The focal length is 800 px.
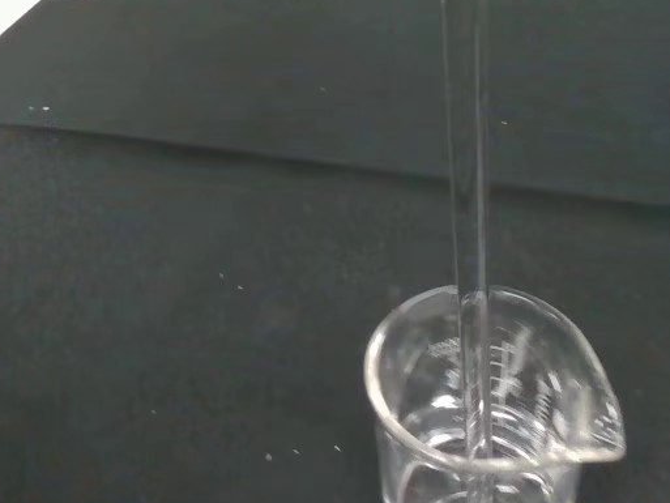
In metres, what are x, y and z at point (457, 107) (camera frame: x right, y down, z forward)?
(0.075, -0.088, 0.491)

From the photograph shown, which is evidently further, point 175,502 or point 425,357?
point 175,502

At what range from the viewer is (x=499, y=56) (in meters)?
0.533

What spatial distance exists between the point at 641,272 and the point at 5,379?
0.998 ft

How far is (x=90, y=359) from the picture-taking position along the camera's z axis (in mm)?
375

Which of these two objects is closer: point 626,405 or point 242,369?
point 626,405

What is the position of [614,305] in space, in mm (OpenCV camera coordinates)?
(130, 25, 373)

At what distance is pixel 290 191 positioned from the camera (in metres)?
0.451

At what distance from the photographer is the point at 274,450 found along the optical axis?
0.331 meters

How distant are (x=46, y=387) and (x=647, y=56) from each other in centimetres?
41.1

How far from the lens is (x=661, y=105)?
18.92 inches

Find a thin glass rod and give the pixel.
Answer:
[468, 210]

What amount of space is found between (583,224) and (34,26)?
43.8cm

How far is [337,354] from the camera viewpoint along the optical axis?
0.365 metres

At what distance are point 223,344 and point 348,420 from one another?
74mm

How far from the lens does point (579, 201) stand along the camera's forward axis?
0.426m

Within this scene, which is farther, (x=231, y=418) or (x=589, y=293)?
(x=589, y=293)

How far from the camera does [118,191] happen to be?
464mm

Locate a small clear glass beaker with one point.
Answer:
[486,444]
